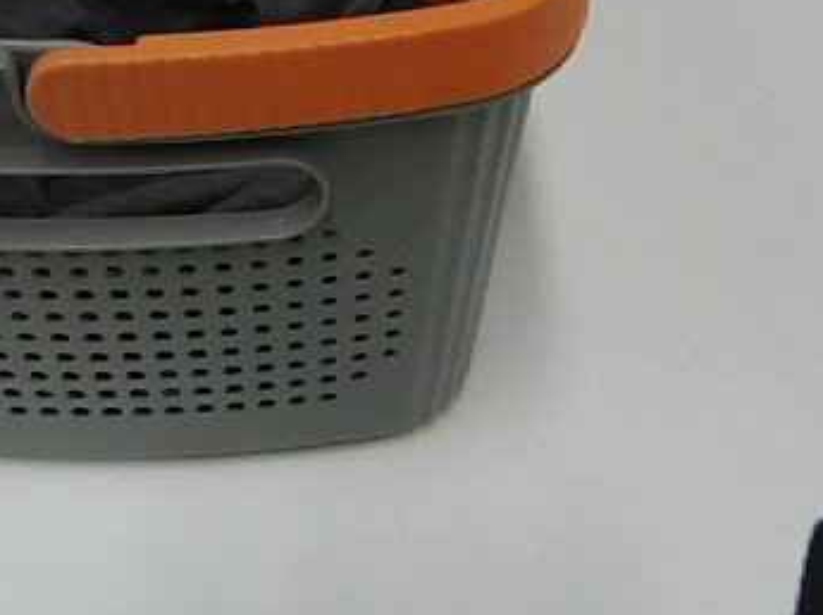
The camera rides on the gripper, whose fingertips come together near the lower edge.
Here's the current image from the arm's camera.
1. How long is a straight line from the fingertips to the grey basket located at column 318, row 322?
24.0 cm.
